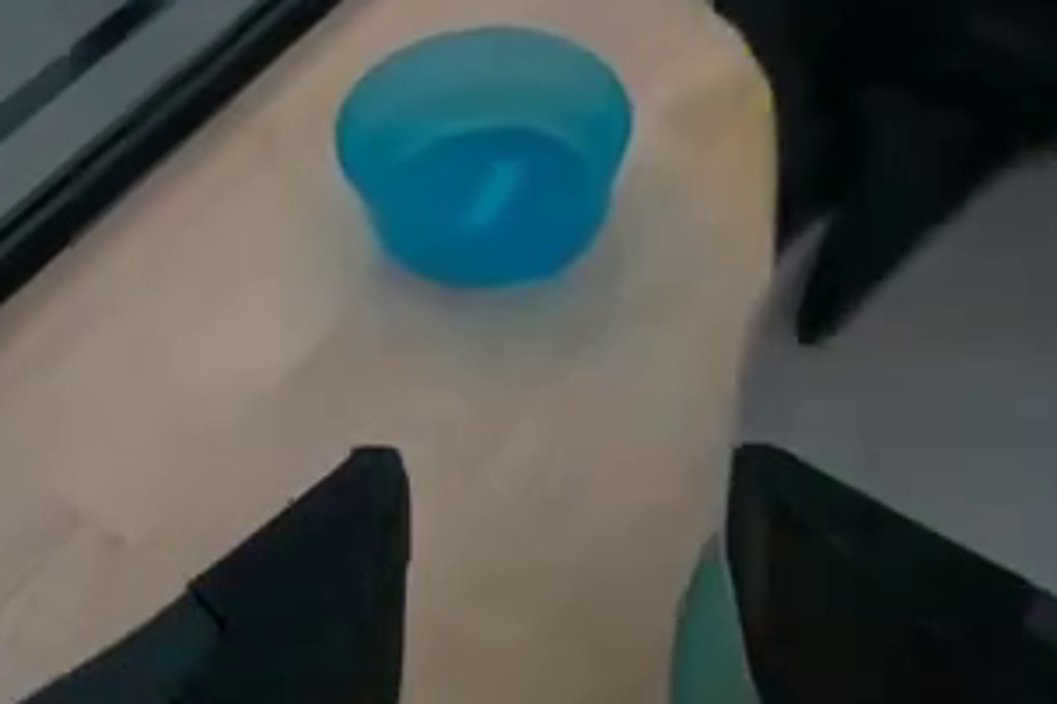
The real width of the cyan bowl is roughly one hundred sixteen millimetres.
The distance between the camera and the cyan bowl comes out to five hundred two millimetres.
